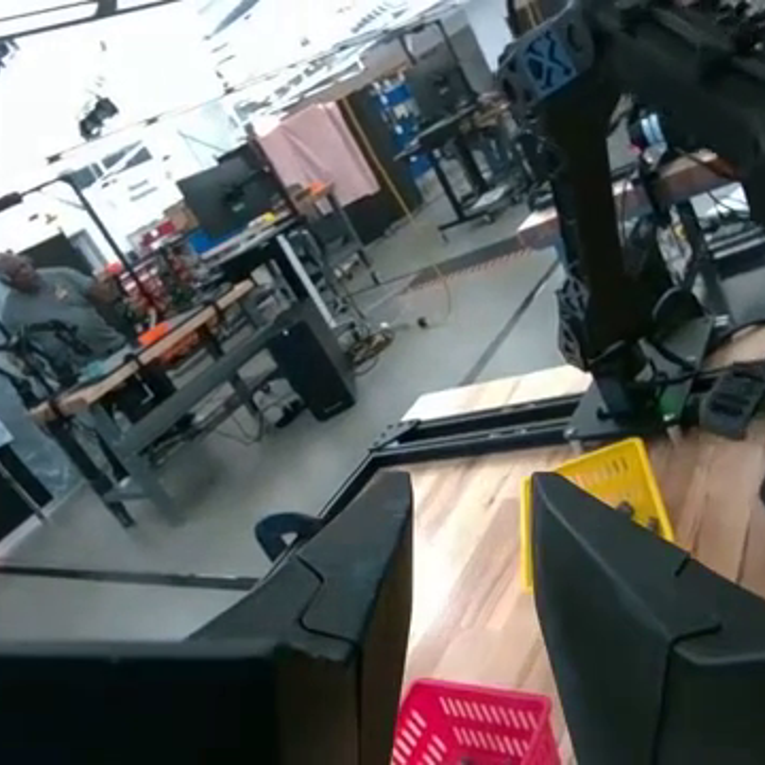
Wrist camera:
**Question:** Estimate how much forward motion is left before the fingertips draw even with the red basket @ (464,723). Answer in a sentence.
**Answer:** In the pointing direction, the distance still to close between the jaws and the red basket @ (464,723) is 26.0 centimeters.

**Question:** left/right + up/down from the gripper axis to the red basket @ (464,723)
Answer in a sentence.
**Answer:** The alignment correction needed for the red basket @ (464,723) in the gripper's frame is 2.2 centimeters right and 31.4 centimeters down.

